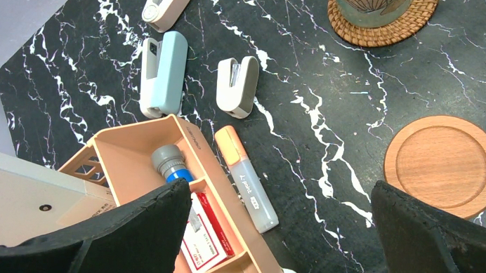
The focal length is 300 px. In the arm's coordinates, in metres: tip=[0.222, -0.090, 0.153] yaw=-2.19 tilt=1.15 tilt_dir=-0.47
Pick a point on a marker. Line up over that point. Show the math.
Marker: at (258, 204)
Going straight down, the gripper lands at: (331, 202)
Error right in the picture ≈ -0.069 m
Error up in the picture ≈ -0.001 m
Picture right, in the arm's axes = (cos(yaw), sin(yaw)) = (cos(-2.19), sin(-2.19)) = (-0.580, -0.814)
Picture up, in the arm's axes = (-sin(yaw), cos(yaw)) = (0.814, -0.580)
Move = error right × picture right + error up × picture up = -0.069 × (-0.580, -0.814) + (-0.001) × (0.814, -0.580) = (0.039, 0.057) m
Goal = tip + move = (0.222, -0.090) + (0.039, 0.057) = (0.261, -0.033) m
Distance to move = √(0.039² + 0.057²) = 0.069 m
Lined up already (within 0.02 m)? 0.069 ≥ 0.02, so no
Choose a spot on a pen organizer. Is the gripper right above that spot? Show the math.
Pen organizer: at (111, 162)
Going straight down, the gripper lands at: (331, 202)
Error right in the picture ≈ -0.188 m
Error up in the picture ≈ 0.034 m
Picture right, in the arm's axes = (cos(yaw), sin(yaw)) = (cos(-2.19), sin(-2.19)) = (-0.580, -0.814)
Picture up, in the arm's axes = (-sin(yaw), cos(yaw)) = (0.814, -0.580)
Move = error right × picture right + error up × picture up = -0.188 × (-0.580, -0.814) + 0.034 × (0.814, -0.580) = (0.137, 0.133) m
Goal = tip + move = (0.222, -0.090) + (0.137, 0.133) = (0.359, 0.043) m
Distance to move = √(0.137² + 0.133²) = 0.191 m
Lined up (within 0.02 m)? 0.191 ≥ 0.02, so no
